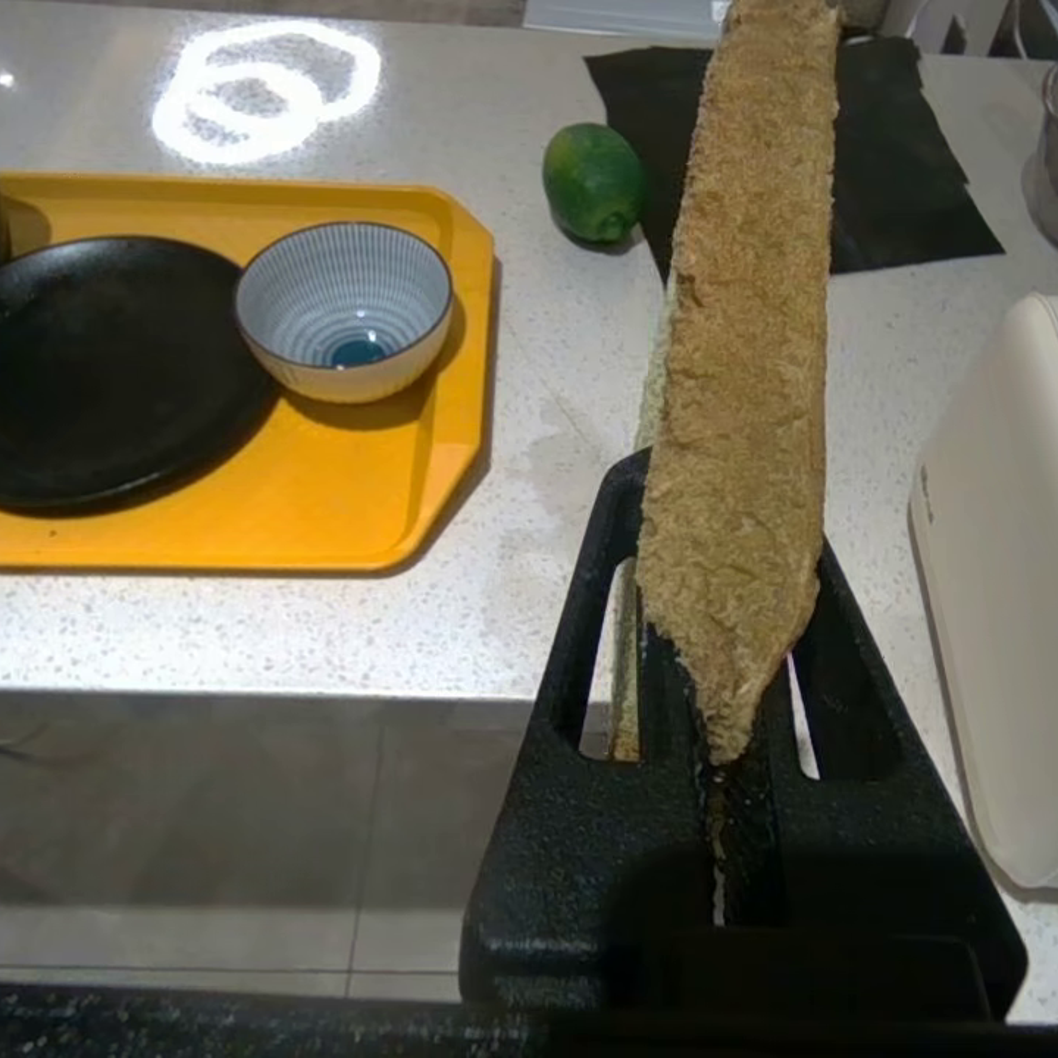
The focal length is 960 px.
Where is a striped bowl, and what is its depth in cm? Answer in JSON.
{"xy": [343, 291], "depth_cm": 55.2}
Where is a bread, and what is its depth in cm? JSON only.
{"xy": [735, 475], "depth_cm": 8.8}
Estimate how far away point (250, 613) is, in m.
0.472
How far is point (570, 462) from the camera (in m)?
0.537
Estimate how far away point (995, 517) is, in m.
0.406
